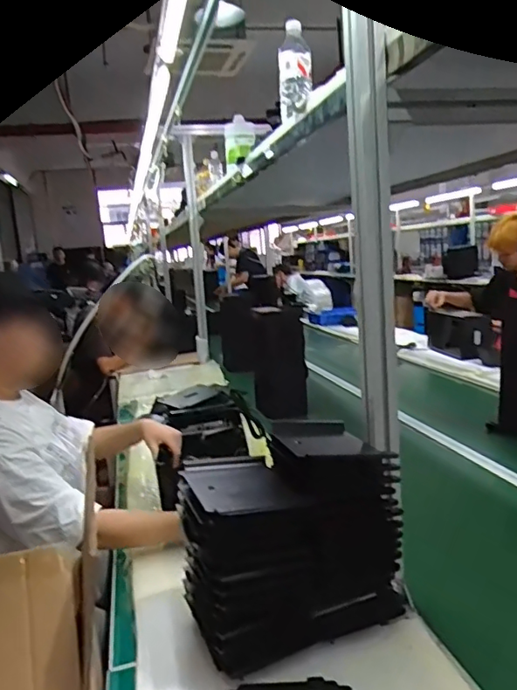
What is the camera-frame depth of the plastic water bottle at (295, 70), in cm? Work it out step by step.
Edges: (293, 18), (297, 114)
Real size across the view ≈ 20.8 cm
Size in pixels = √((297 - 293)² + (114 - 18)²) = 96 px
Focal length ≈ 550 px
Distance from the camera = focal length × real size / size in pixels = 550 × 20.8 / 96 = 119.2 cm
